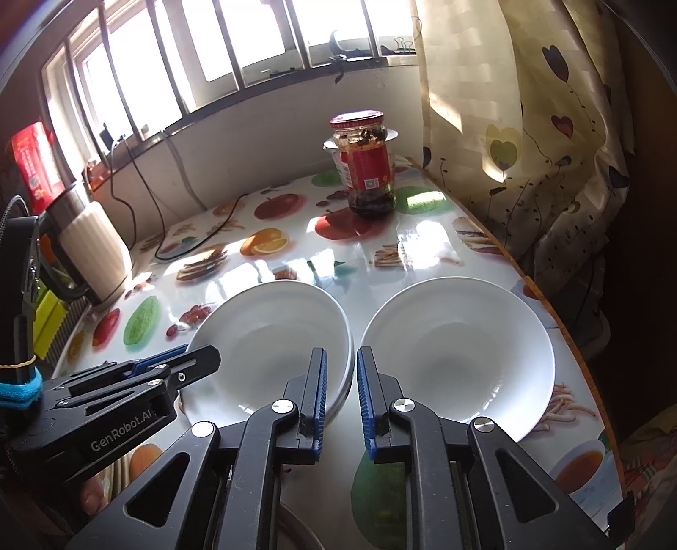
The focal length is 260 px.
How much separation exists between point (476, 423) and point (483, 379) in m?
0.09

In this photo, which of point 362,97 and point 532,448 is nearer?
point 532,448

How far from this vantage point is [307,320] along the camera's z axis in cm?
15.4

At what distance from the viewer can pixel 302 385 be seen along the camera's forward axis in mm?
91

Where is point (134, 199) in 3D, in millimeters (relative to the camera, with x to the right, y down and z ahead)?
(-516, -222, 481)

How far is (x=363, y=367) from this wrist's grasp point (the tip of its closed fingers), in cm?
2.9

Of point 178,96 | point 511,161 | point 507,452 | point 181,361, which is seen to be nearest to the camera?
point 507,452

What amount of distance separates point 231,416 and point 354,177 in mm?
282

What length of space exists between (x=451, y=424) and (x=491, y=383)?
0.09 metres

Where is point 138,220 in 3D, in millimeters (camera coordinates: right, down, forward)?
(-513, -172, 510)

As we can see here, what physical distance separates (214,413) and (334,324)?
9.1 cm

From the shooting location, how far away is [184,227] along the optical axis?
490 millimetres

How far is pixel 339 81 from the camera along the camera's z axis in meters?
0.39

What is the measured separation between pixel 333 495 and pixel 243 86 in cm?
62.6

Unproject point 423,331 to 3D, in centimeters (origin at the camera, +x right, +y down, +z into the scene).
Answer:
(5.4, 2.7, 15.6)

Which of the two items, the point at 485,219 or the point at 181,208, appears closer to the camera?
the point at 485,219

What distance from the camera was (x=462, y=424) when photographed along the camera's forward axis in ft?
0.22

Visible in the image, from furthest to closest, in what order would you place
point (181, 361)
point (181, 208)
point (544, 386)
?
point (181, 208) → point (181, 361) → point (544, 386)

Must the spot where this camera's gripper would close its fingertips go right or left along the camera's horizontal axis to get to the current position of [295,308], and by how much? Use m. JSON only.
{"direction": "left", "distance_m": 0.028}

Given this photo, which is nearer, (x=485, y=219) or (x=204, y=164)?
(x=485, y=219)

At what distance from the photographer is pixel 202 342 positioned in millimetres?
150

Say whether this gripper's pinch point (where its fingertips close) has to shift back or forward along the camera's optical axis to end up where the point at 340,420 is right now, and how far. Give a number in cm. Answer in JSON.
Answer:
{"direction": "forward", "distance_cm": 3.8}

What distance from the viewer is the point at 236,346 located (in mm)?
158

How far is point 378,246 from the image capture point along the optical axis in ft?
0.96

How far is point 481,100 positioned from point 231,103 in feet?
1.52

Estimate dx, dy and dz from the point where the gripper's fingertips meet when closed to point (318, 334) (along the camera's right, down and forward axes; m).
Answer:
(-0.012, -0.009, 0.019)

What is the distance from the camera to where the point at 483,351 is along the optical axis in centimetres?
14.3
